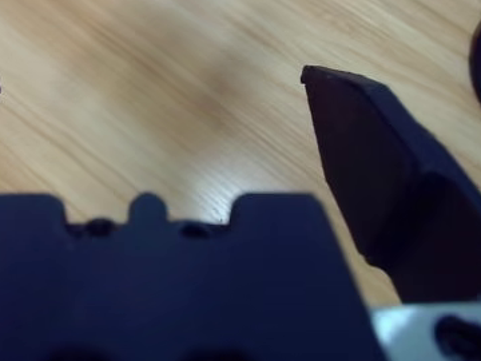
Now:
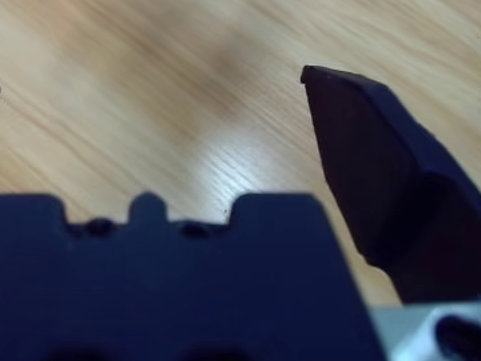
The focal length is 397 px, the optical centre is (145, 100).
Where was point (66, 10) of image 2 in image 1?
[75, 33]
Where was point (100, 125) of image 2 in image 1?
[105, 138]
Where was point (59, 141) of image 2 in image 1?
[66, 153]
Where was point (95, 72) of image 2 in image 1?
[101, 90]
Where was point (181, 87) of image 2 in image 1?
[179, 104]
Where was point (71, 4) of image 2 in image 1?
[80, 29]
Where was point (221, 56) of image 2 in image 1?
[216, 76]
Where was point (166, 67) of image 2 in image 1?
[166, 86]
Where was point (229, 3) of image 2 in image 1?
[223, 28]
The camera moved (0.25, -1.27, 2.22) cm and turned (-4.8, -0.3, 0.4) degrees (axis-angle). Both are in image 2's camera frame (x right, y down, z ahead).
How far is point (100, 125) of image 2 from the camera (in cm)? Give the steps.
Match in image 1: (105, 138)
Lens distortion: small
Without the rotation = (105, 138) rotated by (4.8, 0.3, -0.4) degrees = (107, 105)
Shift in y = 105 − 125 = -20 px
Pixels from centre = 105 − 100 = 5 px
Depth = (focal length × move down − pixels from centre × move ahead) ÷ shift = (397 × (-1.27) − 5 × 2.22) ÷ (-20) = (-504.19 − 11.1) ÷ (-20) = -515.29 ÷ (-20) = 25.8 cm
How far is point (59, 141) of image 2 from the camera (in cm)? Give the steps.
Match in image 1: (66, 153)
Lens distortion: small
Without the rotation = (66, 153) rotated by (4.8, 0.3, -0.4) degrees = (69, 120)
Shift in y = 120 − 141 = -21 px
Pixels from centre = 120 − 100 = 20 px
Depth = (focal length × move down − pixels from centre × move ahead) ÷ shift = (397 × (-1.27) − 20 × 2.22) ÷ (-21) = (-504.19 − 44.4) ÷ (-21) = -548.59 ÷ (-21) = 26.1 cm
